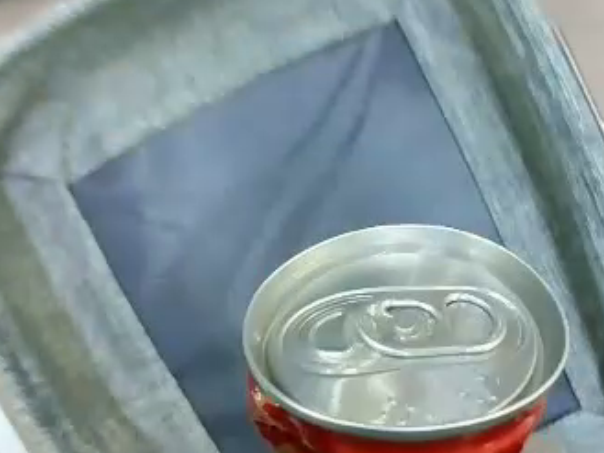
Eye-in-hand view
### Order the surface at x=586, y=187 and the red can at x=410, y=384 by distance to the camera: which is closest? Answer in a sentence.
Of the surface at x=586, y=187 and the red can at x=410, y=384, the camera is closer to the red can at x=410, y=384.

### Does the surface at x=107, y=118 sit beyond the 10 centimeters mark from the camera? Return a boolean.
True

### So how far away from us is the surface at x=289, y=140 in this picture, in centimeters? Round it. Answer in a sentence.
The surface at x=289, y=140 sits 28 centimeters from the camera.

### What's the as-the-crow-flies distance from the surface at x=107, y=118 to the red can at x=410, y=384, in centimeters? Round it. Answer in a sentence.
Going straight from the surface at x=107, y=118 to the red can at x=410, y=384 covers 22 centimeters.

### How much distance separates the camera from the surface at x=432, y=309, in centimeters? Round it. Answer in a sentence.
The estimated depth of the surface at x=432, y=309 from the camera is 11 centimeters.

